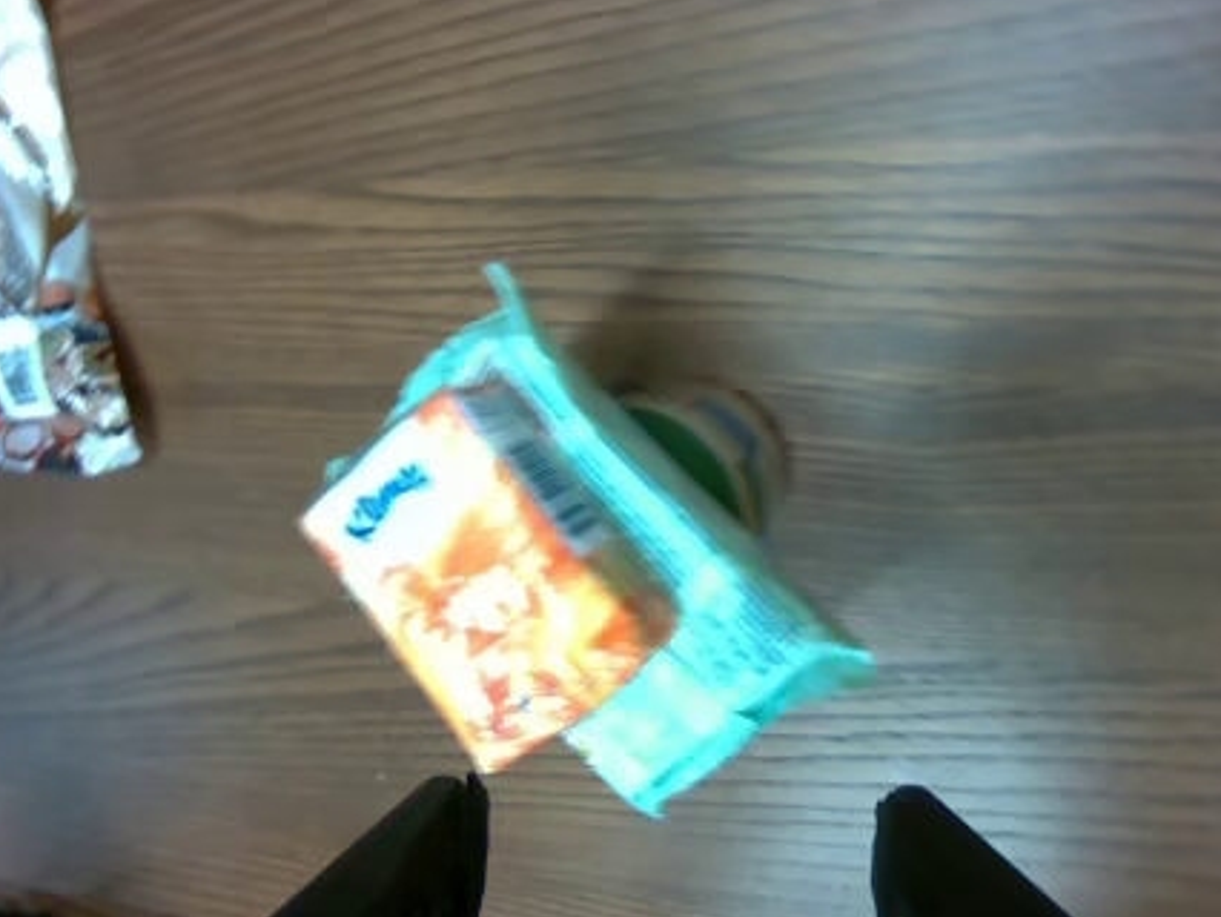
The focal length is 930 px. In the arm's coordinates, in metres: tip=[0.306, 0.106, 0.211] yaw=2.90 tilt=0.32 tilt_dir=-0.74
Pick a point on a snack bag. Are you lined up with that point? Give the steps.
Snack bag: at (729, 651)
Spot straight below the gripper: (882, 421)
Error right in the picture ≈ -0.023 m
Error up in the picture ≈ -0.037 m
Picture right, in the arm's axes = (cos(yaw), sin(yaw)) = (cos(2.90), sin(2.90)) = (-0.971, 0.239)
Picture up, in the arm's axes = (-sin(yaw), cos(yaw)) = (-0.239, -0.971)
Move = error right × picture right + error up × picture up = -0.023 × (-0.971, 0.239) + (-0.037) × (-0.239, -0.971) = (0.031, 0.030) m
New position = tip + move = (0.306, 0.106) + (0.031, 0.030) = (0.337, 0.136) m
Distance to move = √(0.031² + 0.030²) = 0.043 m
Lined up (within 0.02 m)? 0.043 ≥ 0.02, so no
